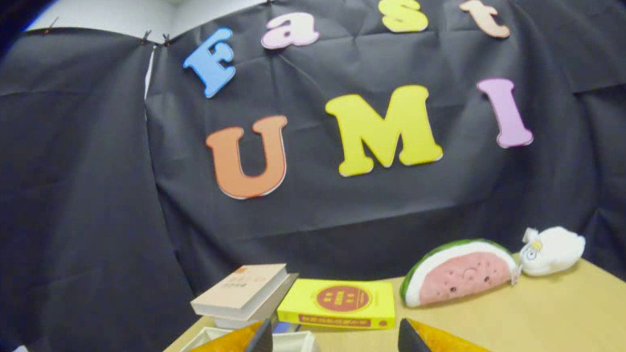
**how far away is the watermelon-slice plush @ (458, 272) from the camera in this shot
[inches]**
18.9 in

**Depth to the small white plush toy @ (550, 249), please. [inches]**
16.6 in

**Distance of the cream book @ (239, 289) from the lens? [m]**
0.591 m

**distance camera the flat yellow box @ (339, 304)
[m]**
0.514 m

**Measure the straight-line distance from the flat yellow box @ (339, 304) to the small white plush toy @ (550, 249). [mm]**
576 mm

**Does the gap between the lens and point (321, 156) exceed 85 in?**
no

